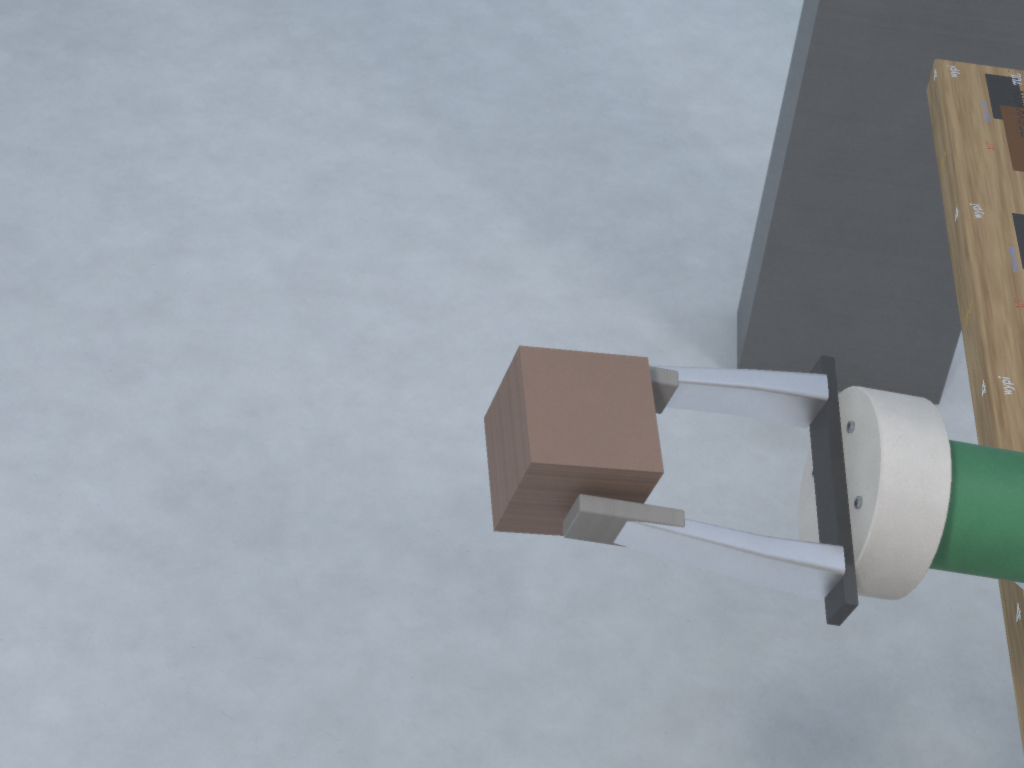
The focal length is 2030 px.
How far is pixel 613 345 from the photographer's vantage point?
8.166ft

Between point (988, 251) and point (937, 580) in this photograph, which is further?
point (937, 580)

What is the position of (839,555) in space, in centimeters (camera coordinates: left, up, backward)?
(-12.1, -6.4, -75.2)

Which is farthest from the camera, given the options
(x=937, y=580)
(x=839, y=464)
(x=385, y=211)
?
(x=385, y=211)

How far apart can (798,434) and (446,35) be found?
99.4cm

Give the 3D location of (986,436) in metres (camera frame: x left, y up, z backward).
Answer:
(-0.276, -0.031, -1.179)

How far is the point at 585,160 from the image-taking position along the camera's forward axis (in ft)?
9.258

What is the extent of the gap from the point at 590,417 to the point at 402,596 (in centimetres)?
139.1

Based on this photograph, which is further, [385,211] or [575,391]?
[385,211]

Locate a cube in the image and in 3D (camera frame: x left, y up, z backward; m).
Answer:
[569, 436], at (-0.021, -0.019, -0.732)

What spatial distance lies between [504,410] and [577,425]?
0.121 feet

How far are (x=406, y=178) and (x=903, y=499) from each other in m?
2.035

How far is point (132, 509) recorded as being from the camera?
7.112ft

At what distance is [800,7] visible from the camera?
10.689 feet

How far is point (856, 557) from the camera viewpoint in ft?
2.481

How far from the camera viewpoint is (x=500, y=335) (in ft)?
8.139

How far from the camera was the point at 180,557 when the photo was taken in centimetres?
211.8

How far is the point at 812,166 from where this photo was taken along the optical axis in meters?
2.271
